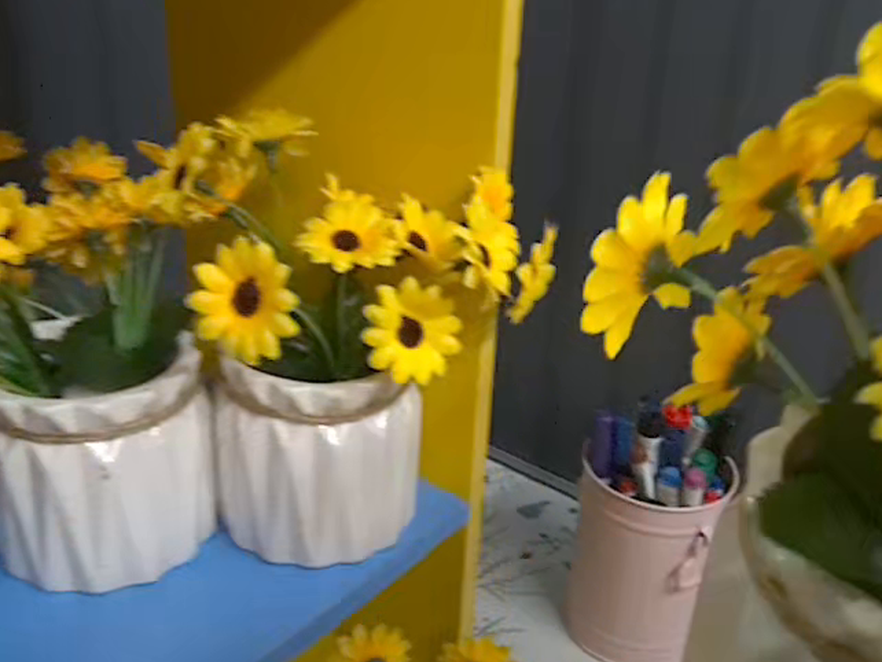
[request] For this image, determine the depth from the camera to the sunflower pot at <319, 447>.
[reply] The sunflower pot at <319, 447> sits about 374 mm away.
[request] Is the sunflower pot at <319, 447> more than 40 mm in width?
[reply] yes
